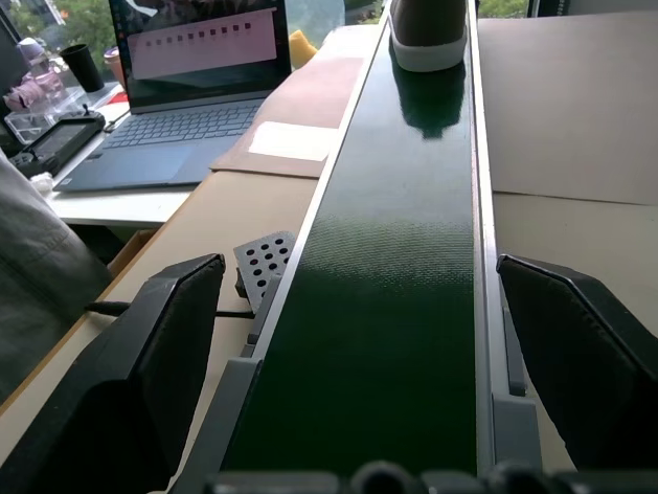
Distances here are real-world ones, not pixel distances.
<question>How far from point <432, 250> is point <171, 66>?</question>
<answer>Around 68.7 cm</answer>
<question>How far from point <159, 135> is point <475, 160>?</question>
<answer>Around 56.6 cm</answer>
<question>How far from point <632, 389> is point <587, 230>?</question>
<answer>Around 23.8 cm</answer>
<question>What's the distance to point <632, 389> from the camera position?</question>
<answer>Around 6.1 cm</answer>
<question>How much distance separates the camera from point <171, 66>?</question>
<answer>Around 69.1 cm</answer>
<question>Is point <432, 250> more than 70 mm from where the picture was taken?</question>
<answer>Yes</answer>
